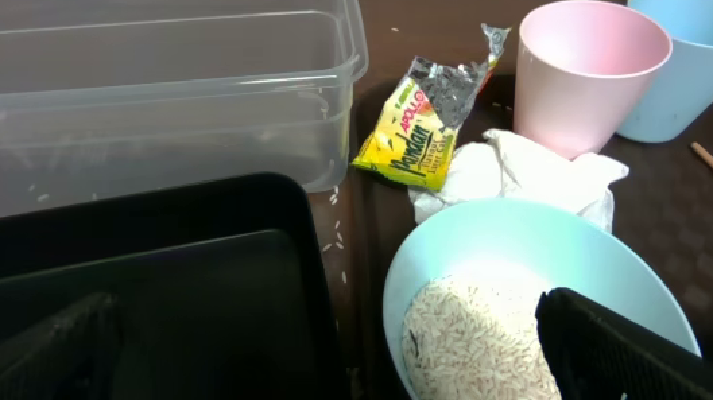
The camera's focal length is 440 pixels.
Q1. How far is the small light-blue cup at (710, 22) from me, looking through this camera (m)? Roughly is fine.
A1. I'd say 0.28 meters.

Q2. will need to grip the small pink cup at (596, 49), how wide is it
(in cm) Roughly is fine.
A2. Around 7 centimeters across.

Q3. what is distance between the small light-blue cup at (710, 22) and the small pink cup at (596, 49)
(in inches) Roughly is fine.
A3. Around 3 inches.

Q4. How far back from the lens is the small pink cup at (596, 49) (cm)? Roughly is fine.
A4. Looks like 28 centimeters.

